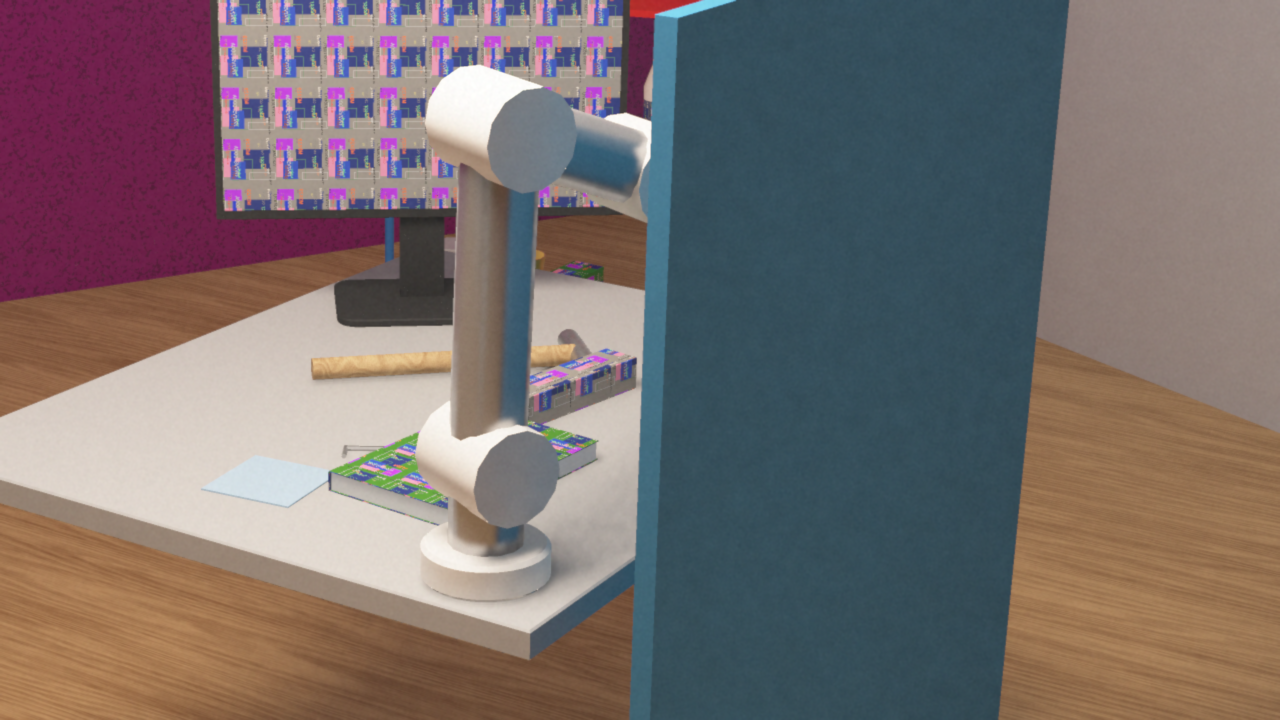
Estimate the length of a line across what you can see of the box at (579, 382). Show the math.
Physical size ≈ 5.6 cm
Opposite edges: (571, 361), (588, 406)
Size in the image = √((588 - 571)² + (406 - 361)²) = 48 px
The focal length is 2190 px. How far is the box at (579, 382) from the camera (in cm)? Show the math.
Depth = focal length · physical size / size in the image = 2190 · 5.6 / 48 = 255.5 cm
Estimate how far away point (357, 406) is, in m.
2.43
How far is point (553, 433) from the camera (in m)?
2.31
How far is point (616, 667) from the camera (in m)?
3.40
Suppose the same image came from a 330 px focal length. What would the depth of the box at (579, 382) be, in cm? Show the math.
Depth = focal length · physical size / size in the image = 330 · 5.6 / 48 = 38.5 cm
